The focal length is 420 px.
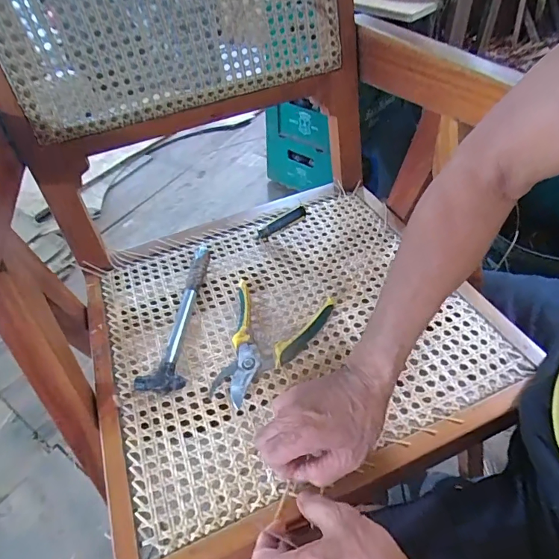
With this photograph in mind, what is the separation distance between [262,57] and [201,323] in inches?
15.00

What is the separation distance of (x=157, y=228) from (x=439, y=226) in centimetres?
128.8

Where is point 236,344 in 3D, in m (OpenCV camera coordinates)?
(-0.055, 0.082, 0.534)

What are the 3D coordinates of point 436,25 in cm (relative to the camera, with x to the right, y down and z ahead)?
(40.3, -65.0, 105.1)

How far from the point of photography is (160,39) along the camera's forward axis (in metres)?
0.53

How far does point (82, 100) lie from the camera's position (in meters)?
0.54

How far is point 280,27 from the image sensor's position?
56.3 centimetres

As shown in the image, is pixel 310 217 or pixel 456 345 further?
pixel 310 217

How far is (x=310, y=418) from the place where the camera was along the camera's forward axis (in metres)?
0.39

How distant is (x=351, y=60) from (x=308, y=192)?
0.740 ft

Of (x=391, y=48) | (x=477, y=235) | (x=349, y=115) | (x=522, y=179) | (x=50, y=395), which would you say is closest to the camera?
(x=522, y=179)

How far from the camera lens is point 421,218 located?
0.39 meters

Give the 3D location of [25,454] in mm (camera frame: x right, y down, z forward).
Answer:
(-570, 392, 954)

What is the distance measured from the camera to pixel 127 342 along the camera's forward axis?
56.6 centimetres

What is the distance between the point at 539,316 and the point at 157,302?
20.38 inches

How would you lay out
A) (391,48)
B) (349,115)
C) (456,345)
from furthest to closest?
(349,115) > (391,48) > (456,345)

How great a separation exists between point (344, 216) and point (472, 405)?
1.177 ft

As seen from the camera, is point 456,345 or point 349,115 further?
point 349,115

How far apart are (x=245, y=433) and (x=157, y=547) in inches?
5.12

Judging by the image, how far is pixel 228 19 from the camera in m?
0.54

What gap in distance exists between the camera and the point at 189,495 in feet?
1.42

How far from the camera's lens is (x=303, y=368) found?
1.700 feet

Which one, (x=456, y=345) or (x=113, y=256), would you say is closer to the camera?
(x=456, y=345)
